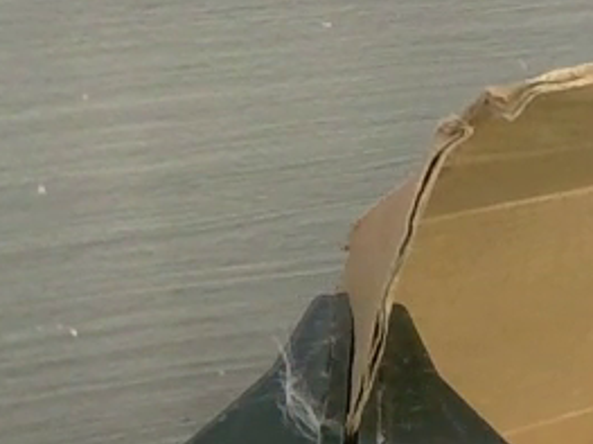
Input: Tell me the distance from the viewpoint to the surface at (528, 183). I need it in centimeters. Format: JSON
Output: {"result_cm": 14.1}
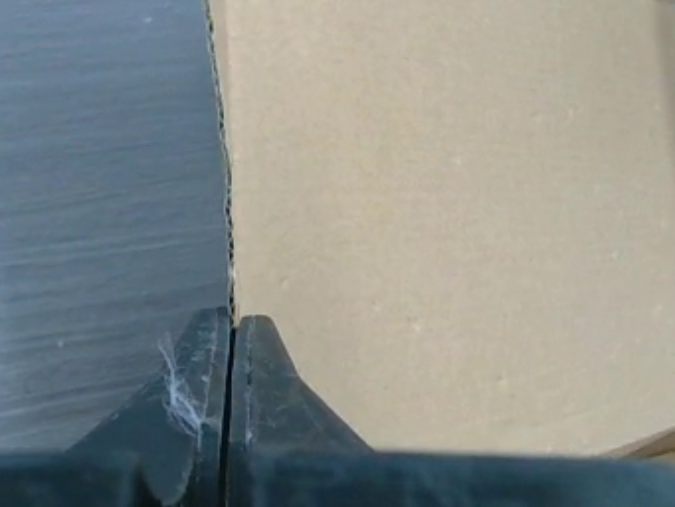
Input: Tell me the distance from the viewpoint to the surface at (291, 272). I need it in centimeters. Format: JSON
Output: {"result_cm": 20.5}
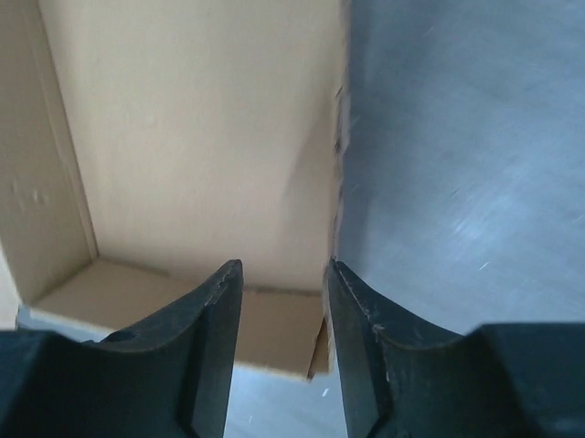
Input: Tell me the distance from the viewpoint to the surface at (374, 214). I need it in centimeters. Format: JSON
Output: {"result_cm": 19.6}
